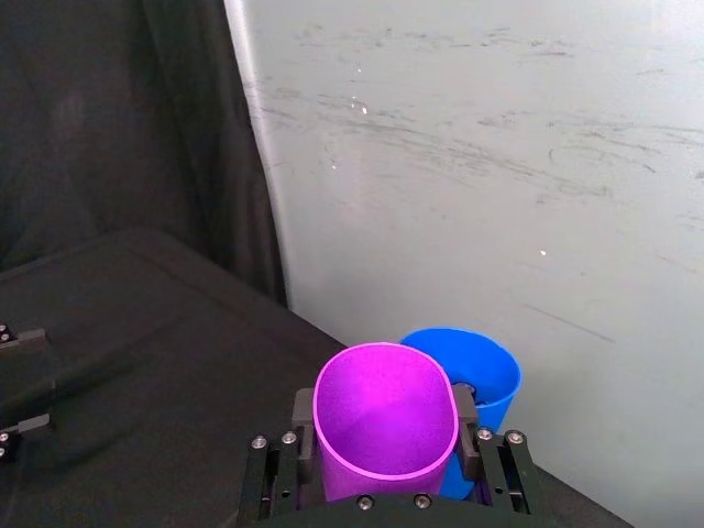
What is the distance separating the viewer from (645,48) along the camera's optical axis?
1.304 feet

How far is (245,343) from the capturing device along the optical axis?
50.3 centimetres

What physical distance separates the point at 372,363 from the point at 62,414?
40.8cm

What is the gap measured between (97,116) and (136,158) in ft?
0.291

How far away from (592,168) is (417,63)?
0.263 m

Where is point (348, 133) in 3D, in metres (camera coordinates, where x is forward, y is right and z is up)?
(0.732, -0.005, 0.222)

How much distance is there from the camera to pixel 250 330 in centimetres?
52.4

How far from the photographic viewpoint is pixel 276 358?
0.481 m

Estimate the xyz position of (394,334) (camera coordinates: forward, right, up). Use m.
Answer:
(0.876, 0.087, -0.142)

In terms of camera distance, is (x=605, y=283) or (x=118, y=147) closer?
(x=605, y=283)

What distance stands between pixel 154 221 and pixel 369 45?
497 millimetres

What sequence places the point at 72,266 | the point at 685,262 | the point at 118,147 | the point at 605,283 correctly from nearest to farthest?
1. the point at 685,262
2. the point at 605,283
3. the point at 72,266
4. the point at 118,147

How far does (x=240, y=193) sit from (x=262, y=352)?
49.8 centimetres

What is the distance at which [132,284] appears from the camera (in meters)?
0.619

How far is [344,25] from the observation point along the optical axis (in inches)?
25.32

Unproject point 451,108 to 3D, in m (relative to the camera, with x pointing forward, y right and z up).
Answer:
(0.569, 0.132, 0.206)

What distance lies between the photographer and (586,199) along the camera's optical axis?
49.2 cm

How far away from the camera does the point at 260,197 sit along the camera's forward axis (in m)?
0.932

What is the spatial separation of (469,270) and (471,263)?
0.044 feet

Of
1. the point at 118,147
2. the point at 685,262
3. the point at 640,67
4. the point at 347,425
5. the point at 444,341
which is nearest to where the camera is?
the point at 347,425

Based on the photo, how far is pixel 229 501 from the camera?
34.4 centimetres

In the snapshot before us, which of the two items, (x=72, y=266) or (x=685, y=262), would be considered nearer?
(x=685, y=262)
